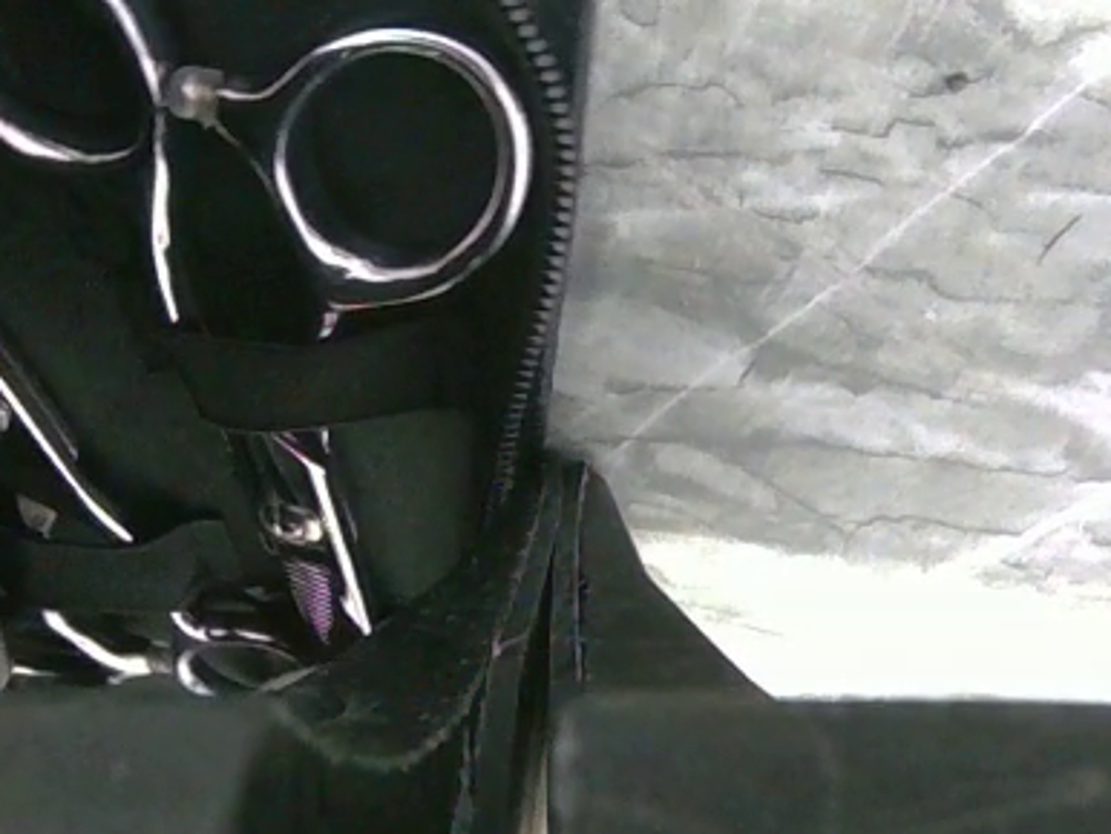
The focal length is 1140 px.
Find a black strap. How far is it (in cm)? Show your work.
Position in the image: (407, 366)
Edges: (184, 383), (472, 367)
Apparent size = √((472 − 184)² + (383 − 367)²) = 288 px
Real size ≈ 3.3 cm
Depth = focal length × real size ÷ apparent size = 1140 × 3.3 ÷ 288 = 13.1 cm
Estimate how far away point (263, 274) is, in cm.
11.9
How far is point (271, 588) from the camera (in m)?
0.160
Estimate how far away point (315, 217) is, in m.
0.112
